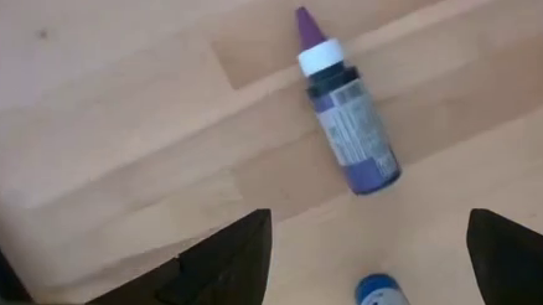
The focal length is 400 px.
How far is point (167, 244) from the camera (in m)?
0.29
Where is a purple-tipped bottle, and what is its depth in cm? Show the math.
Location: (345, 123)
Edge pixels: (297, 9), (381, 187)
Apparent size = √((381 − 297)² + (187 − 9)²) = 197 px
Physical size ≈ 12.9 cm
Distance from the camera = focal length × physical size ÷ apparent size = 400 × 12.9 ÷ 197 = 26.2 cm
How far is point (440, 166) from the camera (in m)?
0.30
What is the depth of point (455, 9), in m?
0.28
